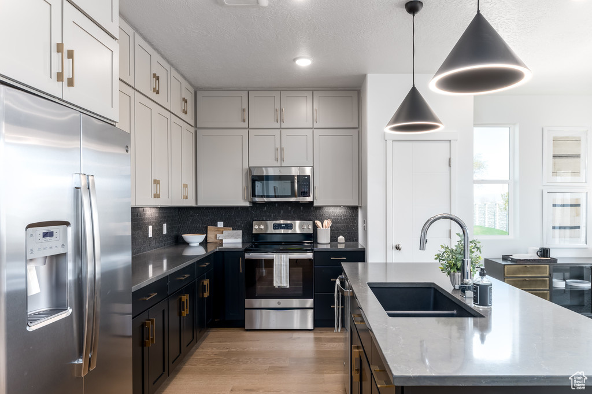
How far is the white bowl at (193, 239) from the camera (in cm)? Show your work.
Edge pixels: (181, 235), (205, 235)
Physical size ≈ 26.9 cm
Size in pixels = 205 - 181 = 24 px
Focal length ≈ 360 px
Depth = focal length × physical size / size in pixels = 360 × 26.9 / 24 = 403.5 cm
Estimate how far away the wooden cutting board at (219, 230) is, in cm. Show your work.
Edge pixels: (207, 229), (231, 229)
Physical size ≈ 29.2 cm
Size in pixels = 231 - 207 = 24 px
Depth = focal length × physical size / size in pixels = 360 × 29.2 / 24 = 438.0 cm
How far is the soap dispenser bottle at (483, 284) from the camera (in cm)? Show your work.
Edge pixels: (482, 267), (482, 306)
Physical size ≈ 16.9 cm
Size in pixels = 306 - 267 = 39 px
Depth = focal length × physical size / size in pixels = 360 × 16.9 / 39 = 156.0 cm
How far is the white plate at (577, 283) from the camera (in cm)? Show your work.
Edge pixels: (565, 282), (591, 284)
Physical size ≈ 28.6 cm
Size in pixels = √((591 - 565)² + (284 - 282)²) = 26 px
Depth = focal length × physical size / size in pixels = 360 × 28.6 / 26 = 396.0 cm
